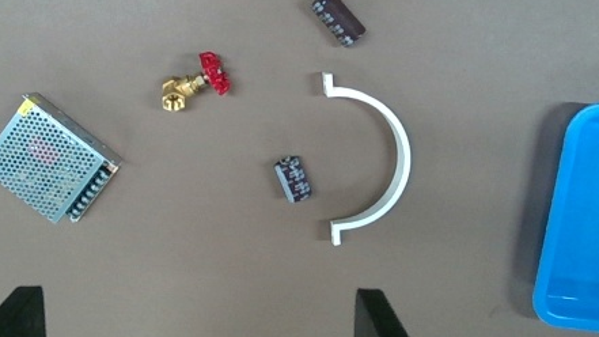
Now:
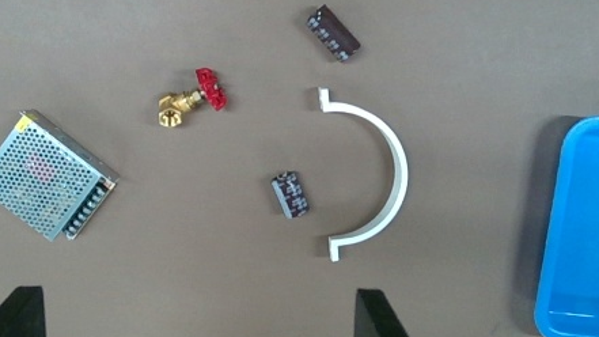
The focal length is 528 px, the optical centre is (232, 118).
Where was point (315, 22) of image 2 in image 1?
[320, 6]
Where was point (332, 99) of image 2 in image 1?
[336, 84]
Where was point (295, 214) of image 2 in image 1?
[297, 198]
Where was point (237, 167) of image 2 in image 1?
[240, 152]
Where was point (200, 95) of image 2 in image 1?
[203, 80]
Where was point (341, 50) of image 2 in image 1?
[346, 35]
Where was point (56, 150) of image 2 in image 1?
[59, 133]
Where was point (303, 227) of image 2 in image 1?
[305, 211]
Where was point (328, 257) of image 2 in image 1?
[329, 241]
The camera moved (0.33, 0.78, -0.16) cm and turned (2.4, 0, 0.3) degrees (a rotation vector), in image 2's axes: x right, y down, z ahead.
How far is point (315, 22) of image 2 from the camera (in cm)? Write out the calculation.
Match in image 1: (320, 6)
Lens distortion: small
Corrected for the turn = (320, 6) rotated by (-2.4, 0, -0.3) degrees = (319, 28)
Disparity in y = 28 − 22 = 6 px, too small to triangulate
Estimated depth ≈ 57.5 cm
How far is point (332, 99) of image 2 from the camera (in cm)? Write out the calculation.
Match in image 1: (336, 84)
Lens distortion: small
Corrected for the turn = (336, 84) rotated by (-2.4, 0, -0.3) degrees = (336, 106)
Disparity in y = 106 − 99 = 7 px, too small to triangulate
Estimated depth ≈ 60.5 cm
